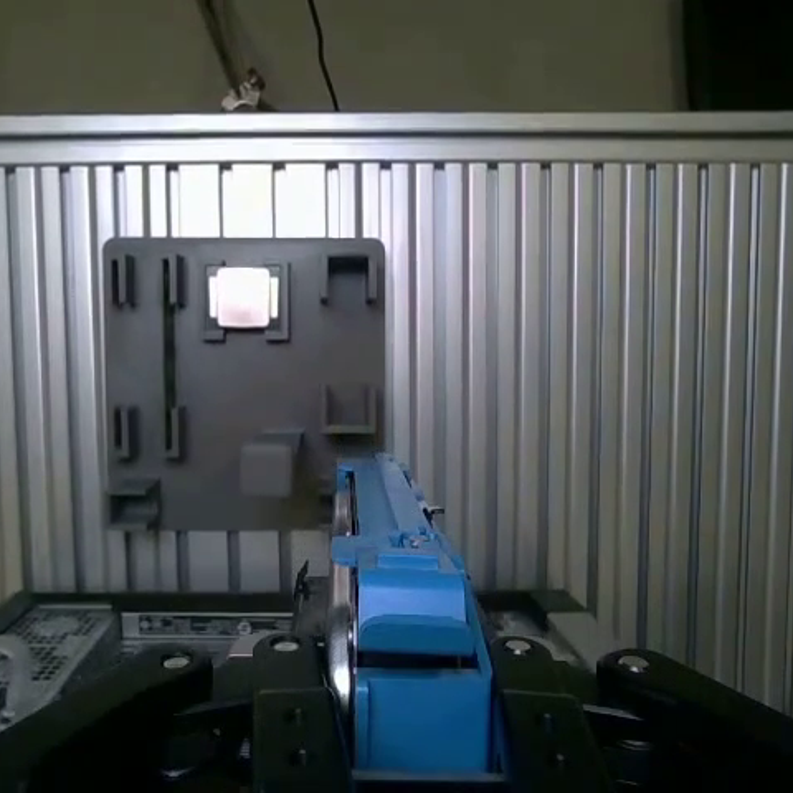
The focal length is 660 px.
In this photo, the way the grey plate at (242, 389) must go, left or right, to reach the disk at (402, 612) is right.
In the image, the small square chip at (243, 298) is, relative to the disk at (402, 612), on the left.
The way the disk at (402, 612) must go, vertically in the frame, to land at the grey plate at (242, 389) is up.
